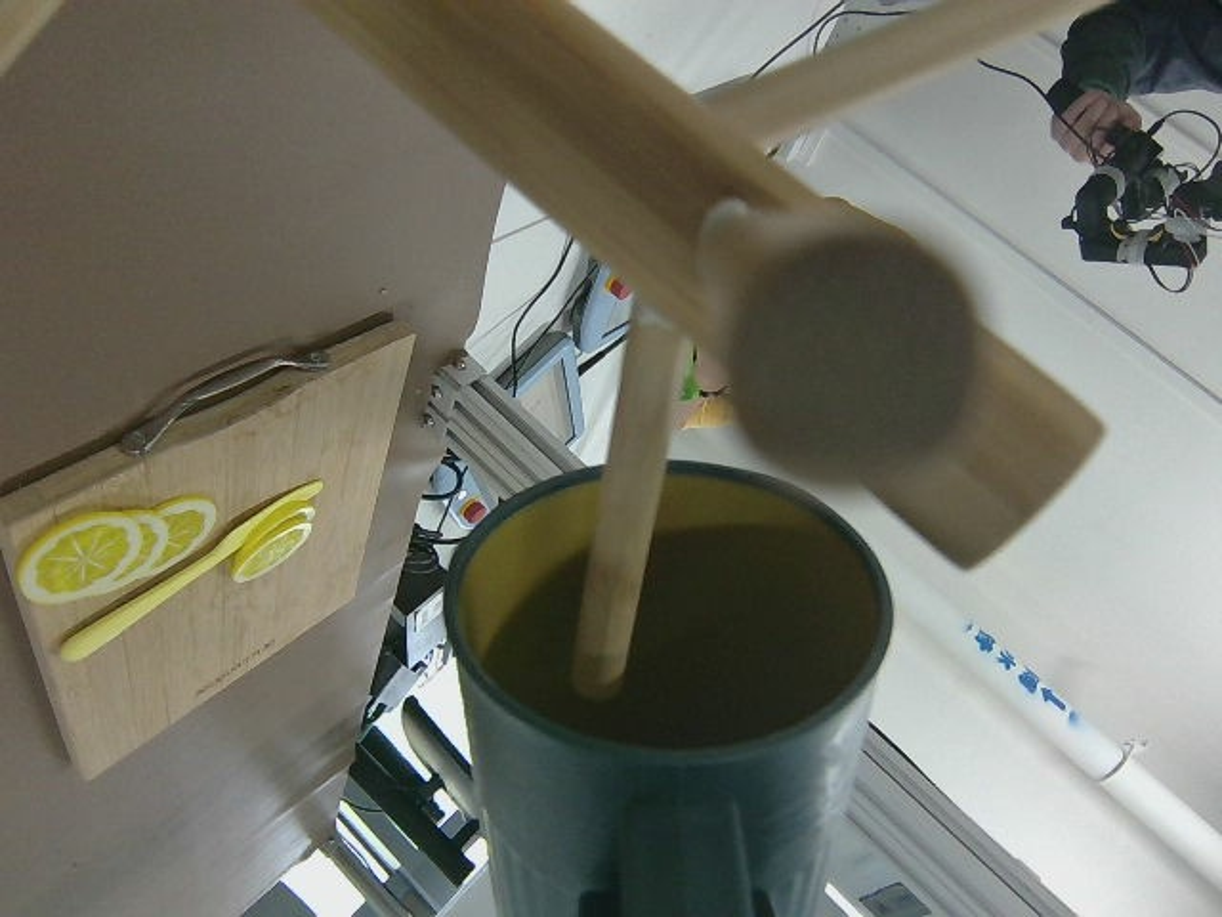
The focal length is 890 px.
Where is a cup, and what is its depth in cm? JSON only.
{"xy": [684, 797], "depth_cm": 12.1}
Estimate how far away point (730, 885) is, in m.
0.110
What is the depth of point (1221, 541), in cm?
227.9
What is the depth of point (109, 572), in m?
0.450
